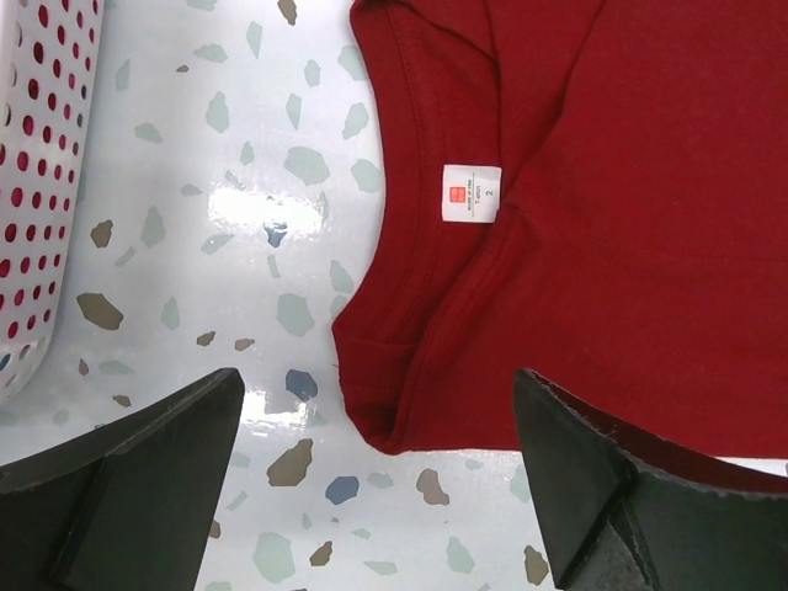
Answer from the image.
Relative to the point where the closed fingertips meet, find the position of the small white rectangular label along the camera axes x right, y down, z forward. Give the answer in millimetres. (40, -74, 66)
